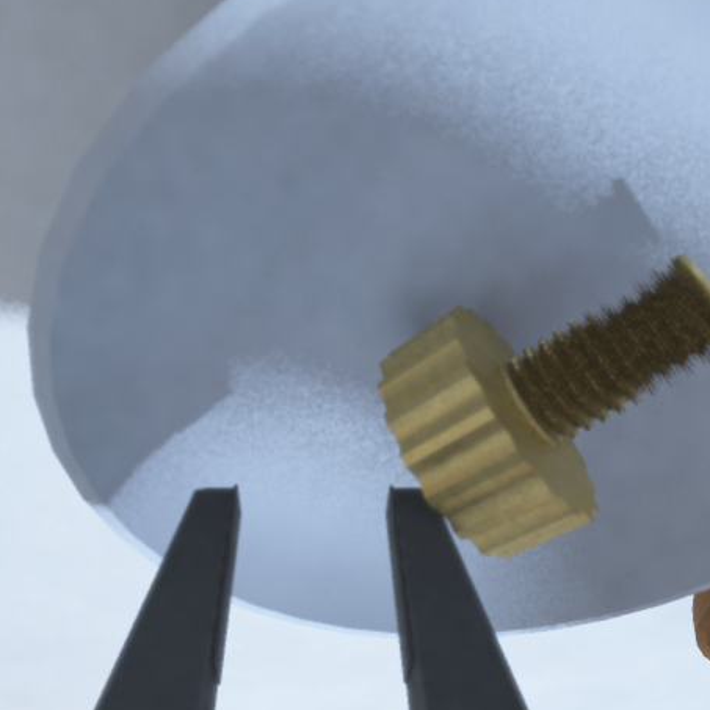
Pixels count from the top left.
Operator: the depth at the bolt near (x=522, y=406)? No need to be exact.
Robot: That's 10 cm.
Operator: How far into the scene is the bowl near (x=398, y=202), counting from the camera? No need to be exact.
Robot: I'd estimate 11 cm.
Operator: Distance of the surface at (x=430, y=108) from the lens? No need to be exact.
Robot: It's about 9 cm away.
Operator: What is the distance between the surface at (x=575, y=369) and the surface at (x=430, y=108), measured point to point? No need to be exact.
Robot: Around 5 cm, point to point.
